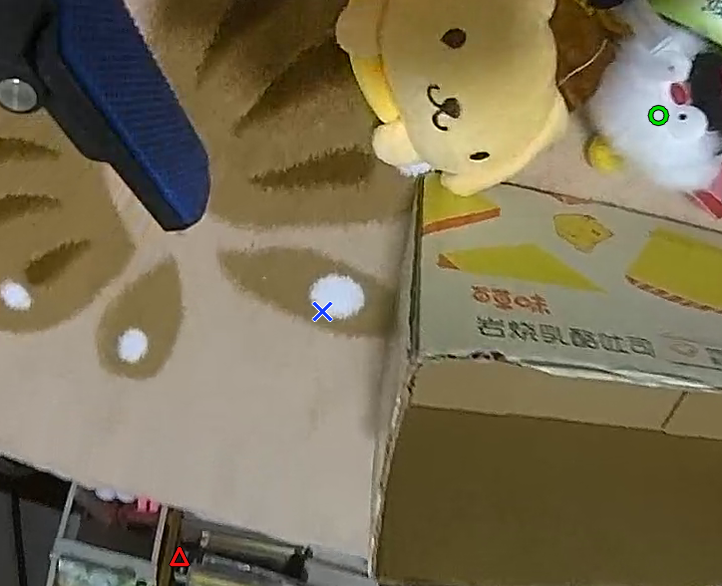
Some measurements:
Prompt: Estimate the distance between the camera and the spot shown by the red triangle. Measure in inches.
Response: roughly 41.0 in

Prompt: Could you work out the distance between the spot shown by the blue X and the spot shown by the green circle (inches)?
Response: roughly 7.3 in

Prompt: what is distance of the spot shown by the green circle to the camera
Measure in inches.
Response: roughly 7.3 in

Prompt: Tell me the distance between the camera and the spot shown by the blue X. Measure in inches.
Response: roughly 12.2 in

